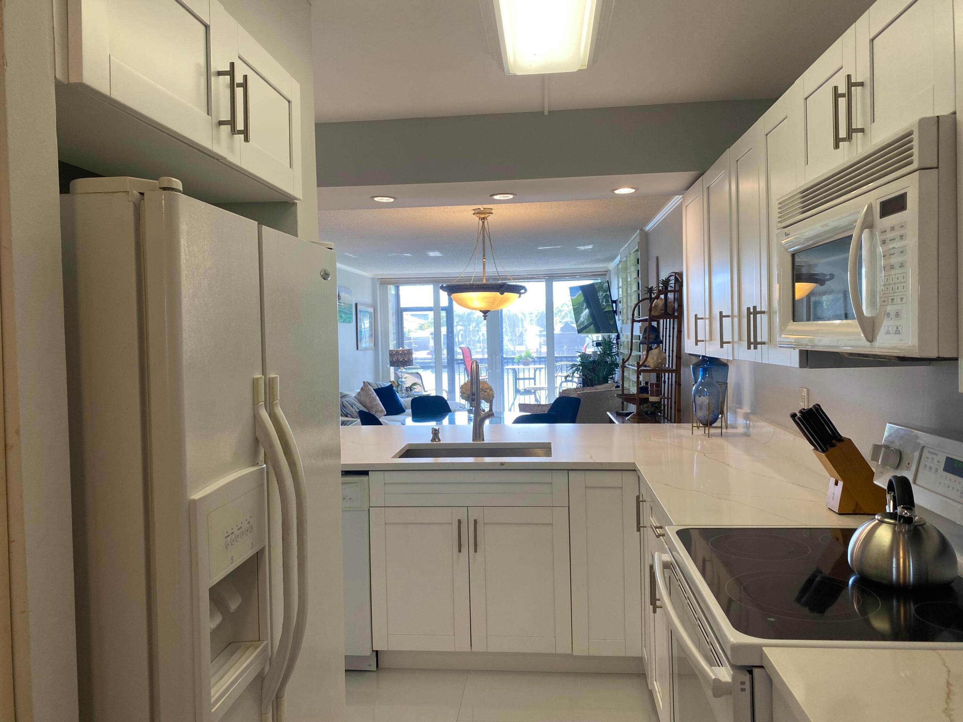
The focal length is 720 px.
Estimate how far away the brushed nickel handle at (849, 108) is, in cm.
151.9
